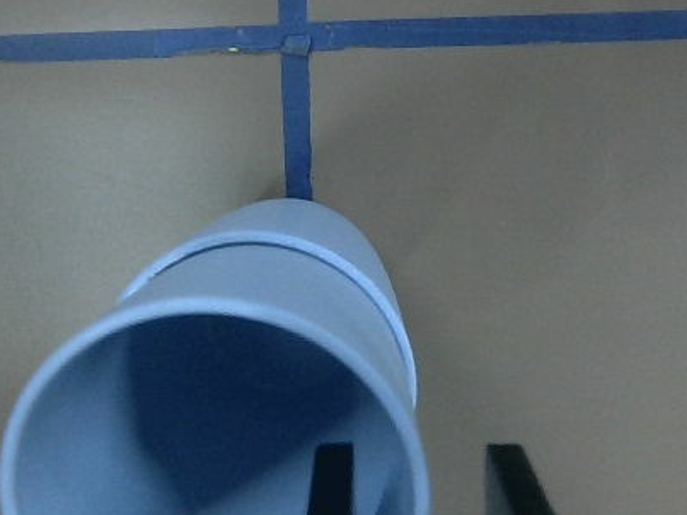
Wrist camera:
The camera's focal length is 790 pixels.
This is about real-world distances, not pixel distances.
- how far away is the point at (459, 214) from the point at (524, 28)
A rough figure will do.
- 7 cm
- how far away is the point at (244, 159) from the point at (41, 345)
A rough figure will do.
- 11 cm
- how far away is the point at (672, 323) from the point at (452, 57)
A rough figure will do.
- 13 cm
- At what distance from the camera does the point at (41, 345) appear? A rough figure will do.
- 31 cm
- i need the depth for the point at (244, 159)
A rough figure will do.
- 29 cm
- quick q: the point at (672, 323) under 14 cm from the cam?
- nope
